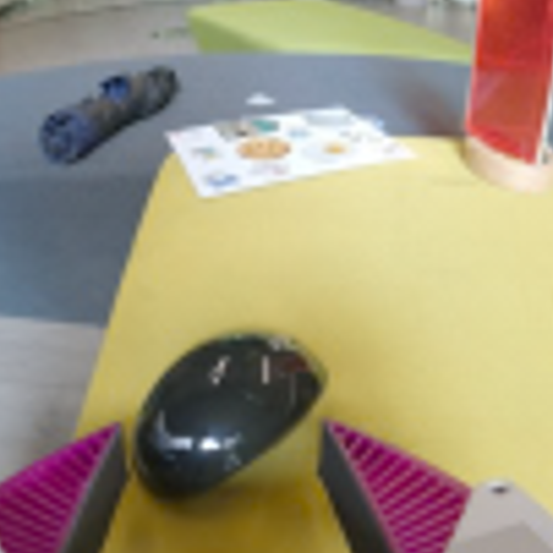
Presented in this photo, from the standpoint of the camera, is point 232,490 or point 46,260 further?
point 46,260

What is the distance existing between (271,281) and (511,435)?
0.18 m

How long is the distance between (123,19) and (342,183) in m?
3.84

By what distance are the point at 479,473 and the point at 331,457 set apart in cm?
10.8

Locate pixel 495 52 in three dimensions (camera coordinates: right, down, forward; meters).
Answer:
(0.201, -0.190, 0.357)

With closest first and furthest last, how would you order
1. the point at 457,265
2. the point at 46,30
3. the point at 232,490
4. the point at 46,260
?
1. the point at 232,490
2. the point at 457,265
3. the point at 46,260
4. the point at 46,30

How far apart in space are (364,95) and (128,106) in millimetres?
345

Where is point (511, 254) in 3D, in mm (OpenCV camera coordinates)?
(178, -13, 329)

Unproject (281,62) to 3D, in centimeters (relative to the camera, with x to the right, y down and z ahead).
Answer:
(1.8, -38.2, 80.5)

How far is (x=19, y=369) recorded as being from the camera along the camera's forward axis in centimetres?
74.5

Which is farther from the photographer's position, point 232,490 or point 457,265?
point 457,265

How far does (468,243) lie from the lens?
33.8 centimetres

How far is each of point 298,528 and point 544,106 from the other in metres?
0.37

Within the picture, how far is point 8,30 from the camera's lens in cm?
365.2

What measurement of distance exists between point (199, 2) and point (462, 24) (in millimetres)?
2279

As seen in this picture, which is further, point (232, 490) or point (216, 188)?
point (216, 188)

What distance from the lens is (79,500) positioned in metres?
0.11

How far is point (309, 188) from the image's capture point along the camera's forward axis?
0.39m

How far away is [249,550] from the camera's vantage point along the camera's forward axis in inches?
7.13

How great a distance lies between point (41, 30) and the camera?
11.079 ft

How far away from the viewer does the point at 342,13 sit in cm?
119.0

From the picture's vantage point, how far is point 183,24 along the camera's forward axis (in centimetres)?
302.0

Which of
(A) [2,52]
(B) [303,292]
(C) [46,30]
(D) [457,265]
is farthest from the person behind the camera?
(C) [46,30]
